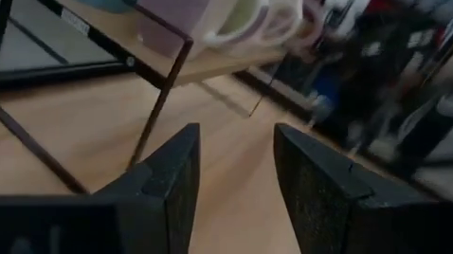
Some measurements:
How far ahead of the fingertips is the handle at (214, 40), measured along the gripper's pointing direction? ~15.6cm
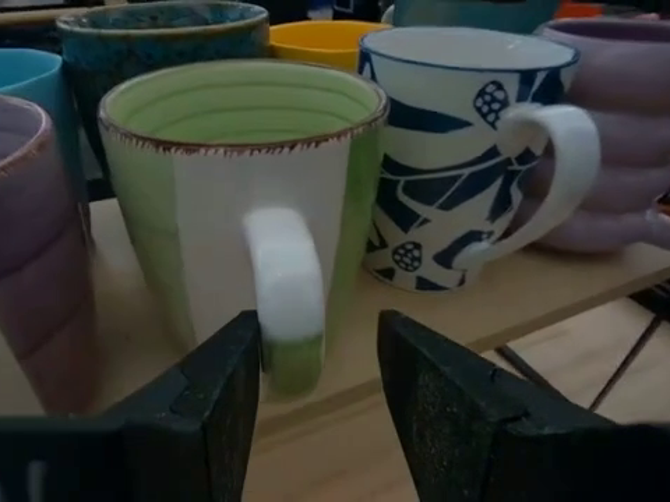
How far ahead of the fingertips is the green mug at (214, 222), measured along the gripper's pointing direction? ~1.9cm
